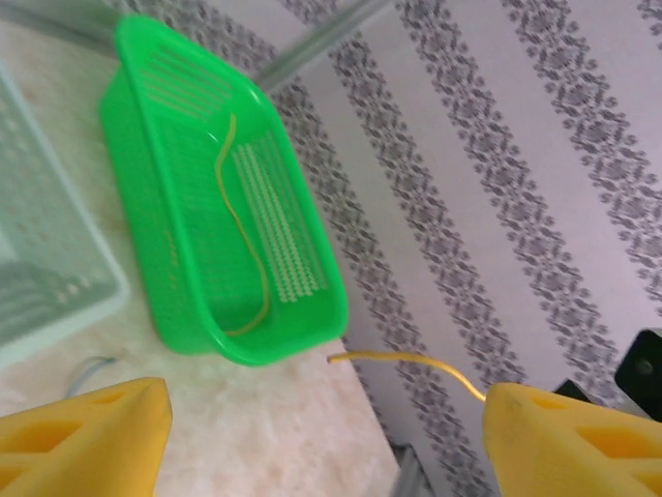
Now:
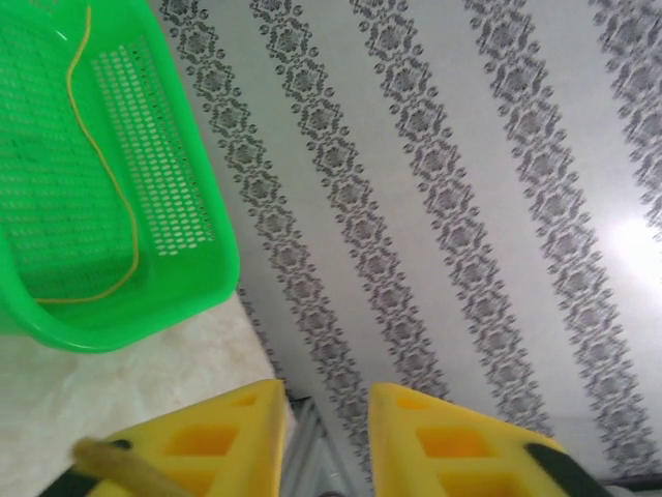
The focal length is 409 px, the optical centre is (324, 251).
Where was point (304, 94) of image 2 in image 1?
[395, 162]
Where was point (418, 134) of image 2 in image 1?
[503, 188]
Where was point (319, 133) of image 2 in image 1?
[410, 193]
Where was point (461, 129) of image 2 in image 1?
[546, 181]
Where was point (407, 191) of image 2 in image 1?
[496, 240]
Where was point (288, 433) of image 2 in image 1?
[391, 476]
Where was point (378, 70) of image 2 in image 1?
[461, 137]
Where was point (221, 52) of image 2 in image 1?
[324, 133]
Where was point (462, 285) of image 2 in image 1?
[561, 330]
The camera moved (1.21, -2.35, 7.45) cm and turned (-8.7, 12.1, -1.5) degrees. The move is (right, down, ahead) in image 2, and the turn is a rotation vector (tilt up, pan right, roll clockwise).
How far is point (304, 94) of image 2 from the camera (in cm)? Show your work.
In image 1: (395, 162)
Lens distortion: small
Without the rotation = (395, 162) rotated by (8.7, -12.1, 1.5) degrees = (312, 97)
Disparity in x = 312 − 304 = 8 px, too small to triangulate
Depth by eye ≈ 60.0 cm
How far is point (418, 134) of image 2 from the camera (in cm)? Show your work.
In image 1: (503, 188)
Lens distortion: small
Without the rotation = (503, 188) rotated by (8.7, -12.1, 1.5) degrees = (414, 132)
Disparity in x = 414 − 418 = -4 px, too small to triangulate
Depth by eye ≈ 58.0 cm
